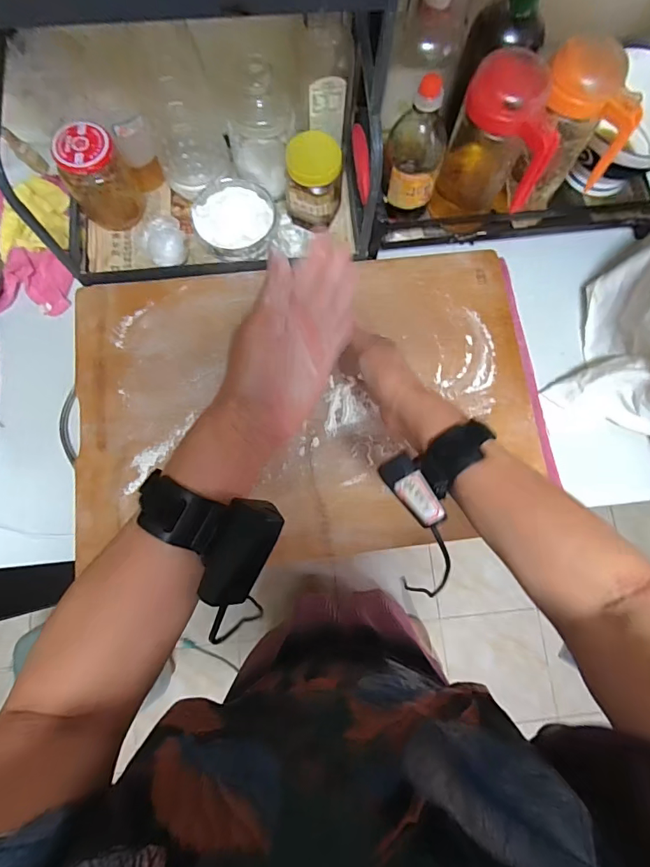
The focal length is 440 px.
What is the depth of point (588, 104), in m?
0.485
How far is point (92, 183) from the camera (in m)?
0.555
